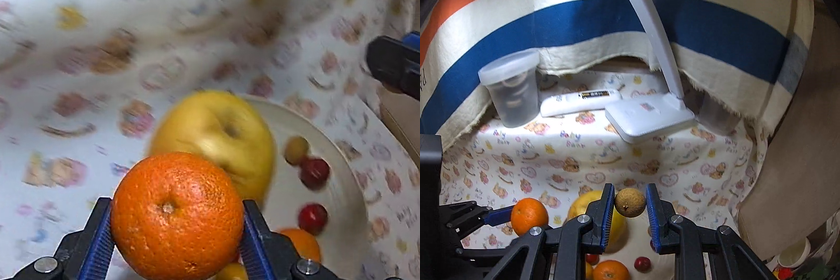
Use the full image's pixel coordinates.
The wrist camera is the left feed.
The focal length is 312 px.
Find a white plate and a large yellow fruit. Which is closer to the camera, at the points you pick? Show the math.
White plate: pixel (353, 188), depth ≈ 24.1 cm
Large yellow fruit: pixel (218, 135), depth ≈ 17.3 cm
Depths: 17.3 < 24.1
Closer: large yellow fruit
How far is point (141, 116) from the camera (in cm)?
25.5
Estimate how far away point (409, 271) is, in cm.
22.9
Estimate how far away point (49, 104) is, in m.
0.203
